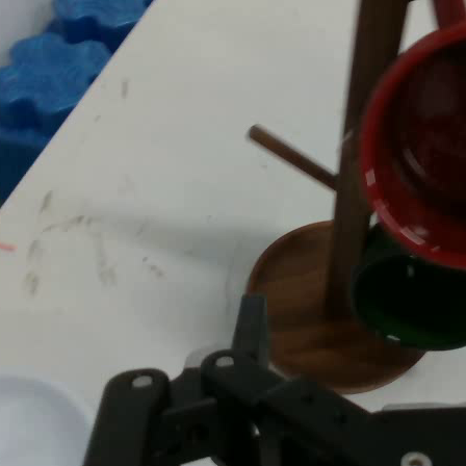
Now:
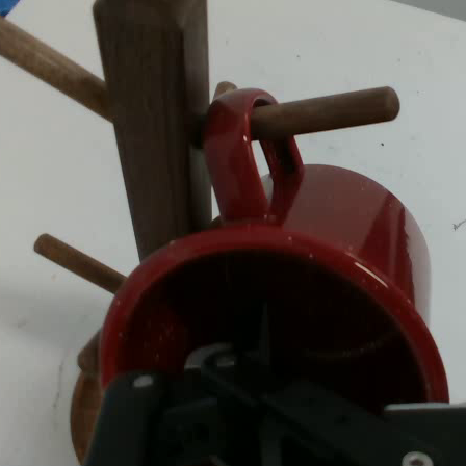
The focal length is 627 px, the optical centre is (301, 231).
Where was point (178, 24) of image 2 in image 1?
out of view
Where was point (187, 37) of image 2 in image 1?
out of view
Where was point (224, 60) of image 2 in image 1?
[321, 47]
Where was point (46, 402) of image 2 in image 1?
[219, 308]
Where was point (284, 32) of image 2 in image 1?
hidden
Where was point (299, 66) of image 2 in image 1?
hidden
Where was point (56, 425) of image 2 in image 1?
[230, 325]
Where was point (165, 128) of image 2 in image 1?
out of view
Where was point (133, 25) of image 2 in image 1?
out of view
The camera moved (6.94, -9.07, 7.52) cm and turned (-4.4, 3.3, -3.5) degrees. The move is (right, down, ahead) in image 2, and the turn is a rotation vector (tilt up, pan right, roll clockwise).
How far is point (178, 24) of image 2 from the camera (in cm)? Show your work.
Match in image 1: out of view, so can't triangulate
Depth by eye ~ 15.0 cm
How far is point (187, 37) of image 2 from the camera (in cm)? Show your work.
Match in image 1: out of view, so can't triangulate
Depth by eye ~ 15.6 cm
